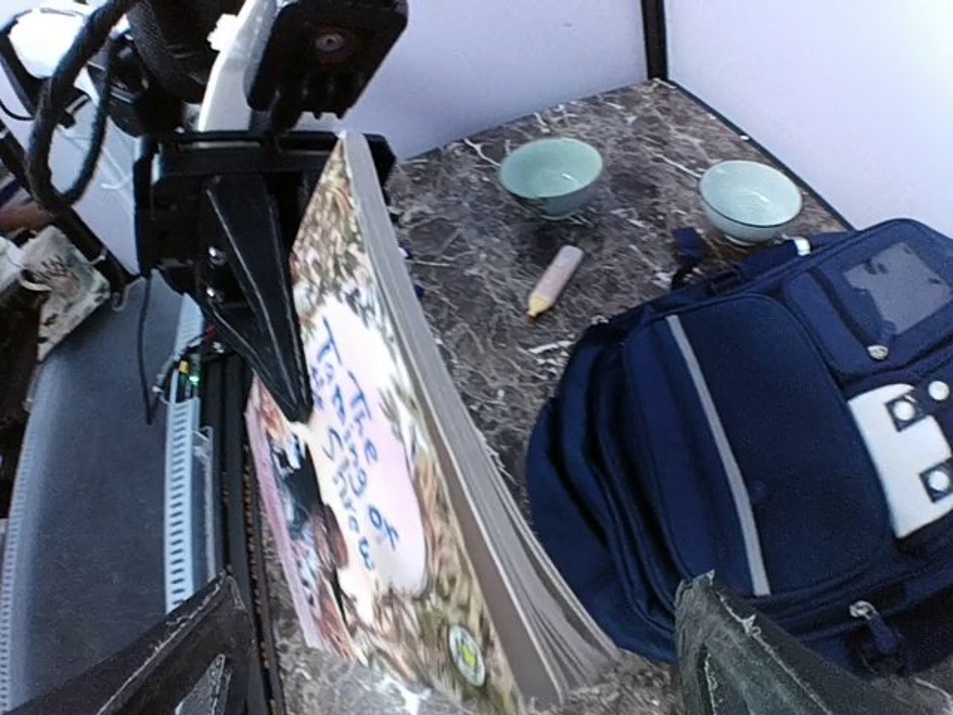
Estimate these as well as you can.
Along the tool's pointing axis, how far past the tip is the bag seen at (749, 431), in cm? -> 19.7cm
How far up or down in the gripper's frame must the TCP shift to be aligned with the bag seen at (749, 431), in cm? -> Down 9.2cm
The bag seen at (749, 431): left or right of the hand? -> Right
